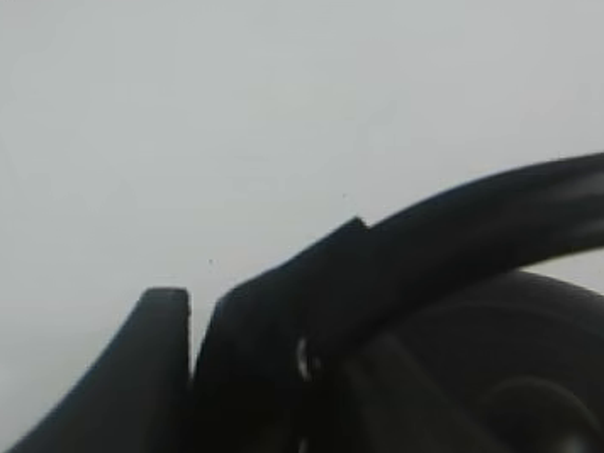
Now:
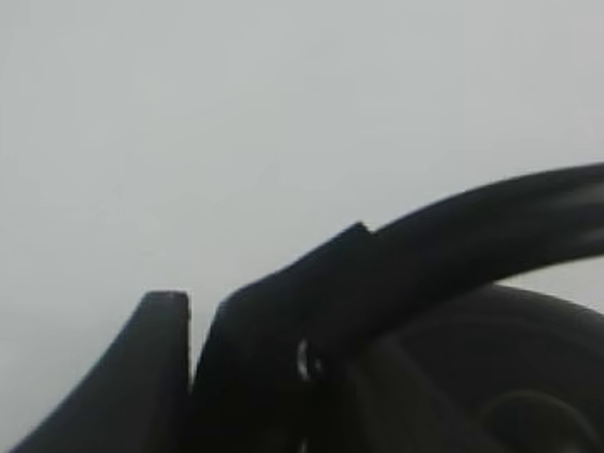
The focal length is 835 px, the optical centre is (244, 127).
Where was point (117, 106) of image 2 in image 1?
[168, 116]
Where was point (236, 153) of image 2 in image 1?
[292, 162]
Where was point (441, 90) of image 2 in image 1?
[498, 98]
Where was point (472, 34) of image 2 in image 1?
[526, 43]
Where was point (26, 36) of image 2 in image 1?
[73, 50]
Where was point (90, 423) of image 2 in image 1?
on the gripper
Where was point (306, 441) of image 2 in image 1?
on the gripper
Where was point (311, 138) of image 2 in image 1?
[367, 146]
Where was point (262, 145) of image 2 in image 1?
[317, 153]
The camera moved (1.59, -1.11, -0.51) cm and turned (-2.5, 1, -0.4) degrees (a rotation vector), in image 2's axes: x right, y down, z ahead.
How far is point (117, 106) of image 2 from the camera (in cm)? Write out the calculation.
In image 1: (168, 116)
Lens distortion: small
Corrected for the turn = (168, 116) rotated by (2.5, -1, 0.4) degrees = (153, 79)
Parallax in x = 153 - 117 = 36 px
Pixels from centre = 153 - 244 = -91 px
Depth = (focal length * move right - pixels from centre * move ahead) / parallax = (835 * 1.59 - (-91) * (-0.51)) / 36 = (1327.65 - 46.41) / 36 = 1281.24 / 36 = 35.6 cm
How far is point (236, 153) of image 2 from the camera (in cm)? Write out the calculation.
In image 1: (292, 162)
Lens distortion: small
Corrected for the turn = (292, 162) rotated by (2.5, -1, 0.4) degrees = (277, 126)
Parallax in x = 277 - 236 = 41 px
Pixels from centre = 277 - 244 = 33 px
Depth = (focal length * move right - pixels from centre * move ahead) / parallax = (835 * 1.59 - 33 * (-0.51)) / 41 = (1327.65 - (-16.83)) / 41 = 1344.48 / 41 = 32.8 cm
